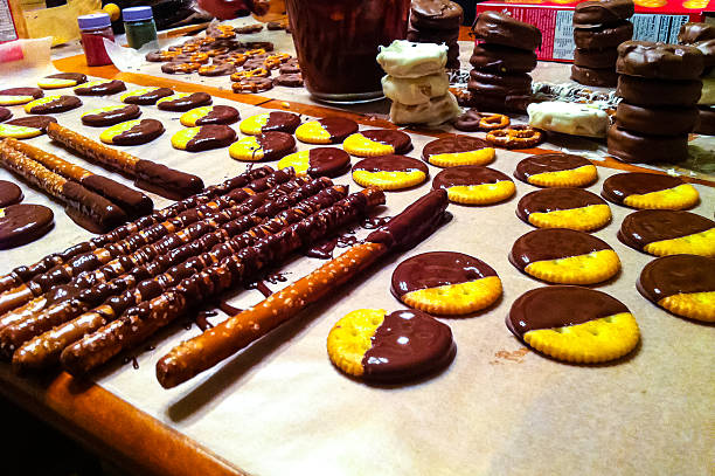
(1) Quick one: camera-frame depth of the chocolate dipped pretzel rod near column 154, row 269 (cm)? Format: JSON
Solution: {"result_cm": 41.1}
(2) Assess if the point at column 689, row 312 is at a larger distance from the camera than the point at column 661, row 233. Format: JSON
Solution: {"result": false}
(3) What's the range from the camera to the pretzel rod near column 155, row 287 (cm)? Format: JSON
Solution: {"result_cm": 39.6}
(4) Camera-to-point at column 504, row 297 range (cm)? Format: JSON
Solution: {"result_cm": 40.4}
